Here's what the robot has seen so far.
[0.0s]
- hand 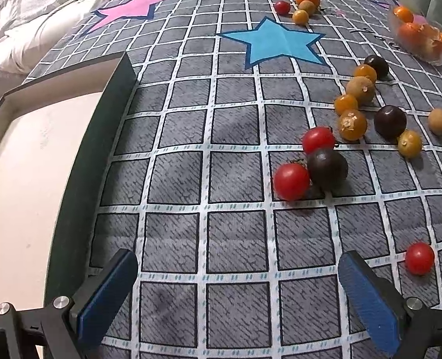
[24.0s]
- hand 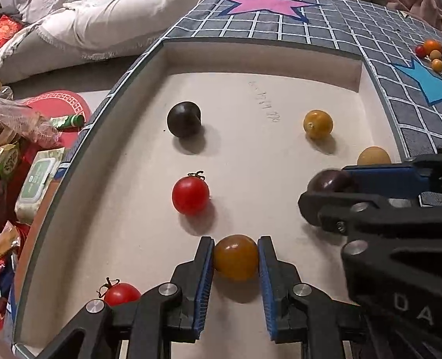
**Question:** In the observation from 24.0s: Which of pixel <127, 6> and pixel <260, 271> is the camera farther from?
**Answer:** pixel <127, 6>

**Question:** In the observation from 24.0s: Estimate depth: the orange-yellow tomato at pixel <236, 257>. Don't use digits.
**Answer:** ten centimetres

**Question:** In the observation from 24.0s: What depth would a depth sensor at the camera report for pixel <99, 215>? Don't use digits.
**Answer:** fifteen centimetres

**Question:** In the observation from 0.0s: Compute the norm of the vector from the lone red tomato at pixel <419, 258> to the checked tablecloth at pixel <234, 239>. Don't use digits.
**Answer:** eleven centimetres

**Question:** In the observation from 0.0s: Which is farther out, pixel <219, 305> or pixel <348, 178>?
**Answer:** pixel <348, 178>

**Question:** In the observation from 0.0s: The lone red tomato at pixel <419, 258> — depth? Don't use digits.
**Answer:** ten centimetres

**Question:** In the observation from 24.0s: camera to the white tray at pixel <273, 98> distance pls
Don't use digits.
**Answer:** nineteen centimetres

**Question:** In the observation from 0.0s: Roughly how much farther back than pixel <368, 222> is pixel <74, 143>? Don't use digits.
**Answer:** five centimetres

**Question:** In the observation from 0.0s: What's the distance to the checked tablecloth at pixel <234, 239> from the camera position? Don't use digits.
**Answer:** thirteen centimetres

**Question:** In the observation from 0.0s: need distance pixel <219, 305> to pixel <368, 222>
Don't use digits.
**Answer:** ten centimetres

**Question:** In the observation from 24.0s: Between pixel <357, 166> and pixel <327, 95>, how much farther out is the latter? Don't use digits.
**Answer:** seven centimetres

